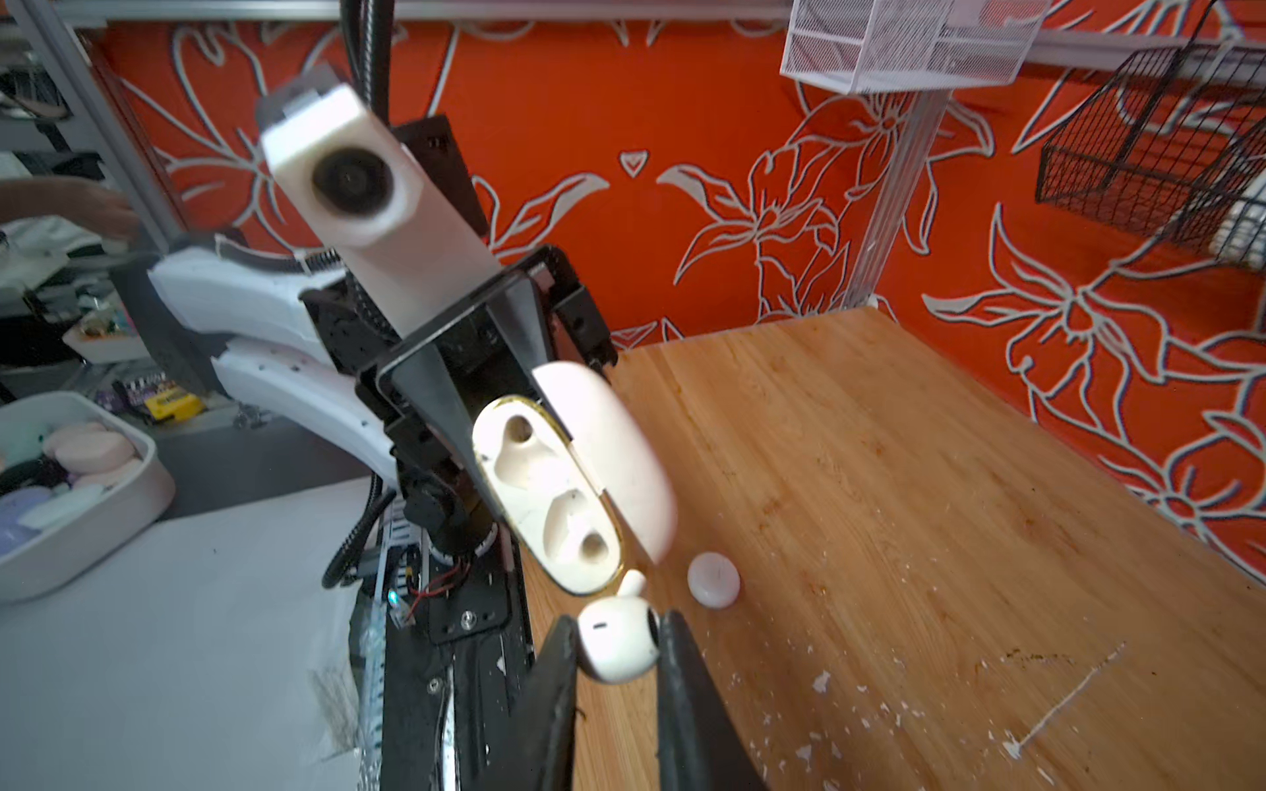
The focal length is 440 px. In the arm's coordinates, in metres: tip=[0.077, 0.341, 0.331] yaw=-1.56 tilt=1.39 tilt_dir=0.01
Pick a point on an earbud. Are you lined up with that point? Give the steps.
Earbud: at (617, 621)
Going straight down, the gripper lands: below the image
Gap right in the image ≈ 0.001 m
Gap up in the image ≈ -0.002 m
Image right, in the arm's axes = (cos(yaw), sin(yaw)) = (cos(-1.56), sin(-1.56)) = (0.011, -1.000)
Image up, in the arm's axes = (-sin(yaw), cos(yaw)) = (1.000, 0.011)
Move = gap right × image right + gap up × image up = 0.001 × (0.011, -1.000) + (-0.002) × (1.000, 0.011) = (-0.002, -0.001) m
Goal = tip + move = (0.077, 0.341) + (-0.002, -0.001) = (0.075, 0.340) m
Length of the move = √((-0.002)² + (-0.001)²) = 0.002 m
Lined up (within 0.02 m)? 0.002 < 0.02, so yes
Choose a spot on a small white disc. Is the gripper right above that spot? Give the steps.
Small white disc: at (714, 575)
Going straight down, the gripper lands: below the image
Gap right in the image ≈ 0.094 m
Gap up in the image ≈ 0.187 m
Image right, in the arm's axes = (cos(yaw), sin(yaw)) = (cos(-1.56), sin(-1.56)) = (0.011, -1.000)
Image up, in the arm's axes = (-sin(yaw), cos(yaw)) = (1.000, 0.011)
Move = gap right × image right + gap up × image up = 0.094 × (0.011, -1.000) + 0.187 × (1.000, 0.011) = (0.188, -0.092) m
Goal = tip + move = (0.077, 0.341) + (0.188, -0.092) = (0.265, 0.249) m
Length of the move = √(0.188² + (-0.092)²) = 0.209 m
Lined up (within 0.02 m)? 0.209 ≥ 0.02, so no
